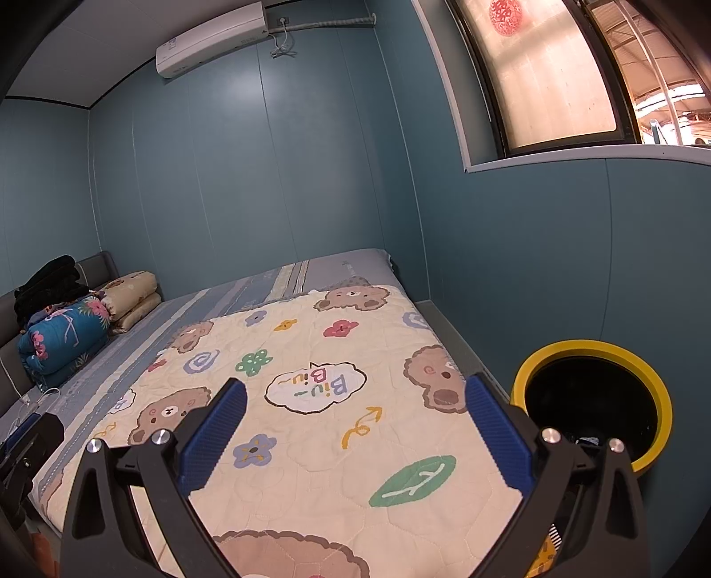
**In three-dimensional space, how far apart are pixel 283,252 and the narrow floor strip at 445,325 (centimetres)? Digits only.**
116.8

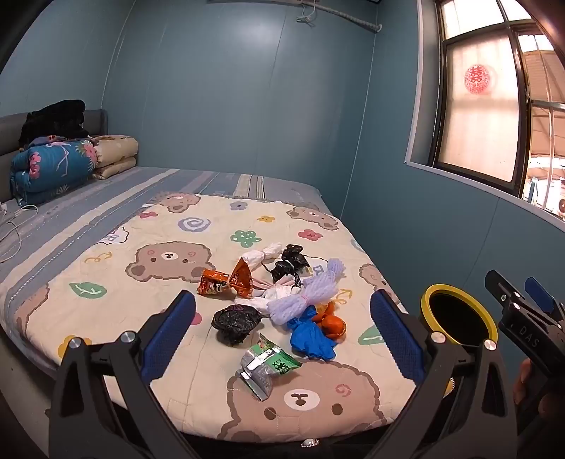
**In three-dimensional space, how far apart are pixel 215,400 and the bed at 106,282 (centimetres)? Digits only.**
35.3

